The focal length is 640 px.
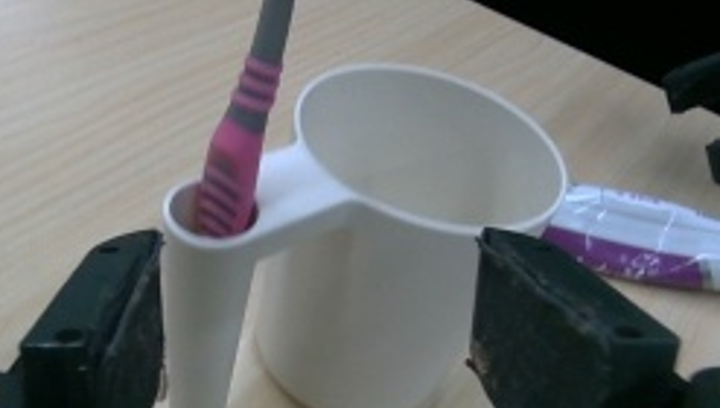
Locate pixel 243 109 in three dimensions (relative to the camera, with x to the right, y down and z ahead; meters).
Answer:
(-0.023, -0.019, 0.123)

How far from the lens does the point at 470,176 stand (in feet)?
0.70

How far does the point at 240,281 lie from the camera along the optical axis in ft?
0.47

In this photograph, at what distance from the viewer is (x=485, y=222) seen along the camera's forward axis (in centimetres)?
21.2

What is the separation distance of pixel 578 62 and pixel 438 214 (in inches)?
11.91

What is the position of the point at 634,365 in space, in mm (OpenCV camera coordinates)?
(30, 18, 74)

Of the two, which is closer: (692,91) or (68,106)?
(68,106)

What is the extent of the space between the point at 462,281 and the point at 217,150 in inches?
2.94

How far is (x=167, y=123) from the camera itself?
0.31 metres

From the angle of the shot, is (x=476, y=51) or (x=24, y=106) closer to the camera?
(x=24, y=106)

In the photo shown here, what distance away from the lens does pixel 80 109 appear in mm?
303

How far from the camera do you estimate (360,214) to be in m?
0.15

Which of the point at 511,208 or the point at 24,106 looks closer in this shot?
the point at 511,208

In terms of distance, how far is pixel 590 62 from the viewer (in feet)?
1.59

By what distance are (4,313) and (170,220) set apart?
12.4 cm

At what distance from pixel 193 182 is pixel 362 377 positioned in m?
0.09

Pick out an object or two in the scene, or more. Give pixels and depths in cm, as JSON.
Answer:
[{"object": "white cup", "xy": [412, 222], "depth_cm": 14.9}, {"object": "pink-and-grey toothbrush", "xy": [249, 100], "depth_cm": 12.3}, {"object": "narrow white tube holder", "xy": [211, 304], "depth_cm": 14.3}]

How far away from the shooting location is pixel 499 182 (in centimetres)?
20.5
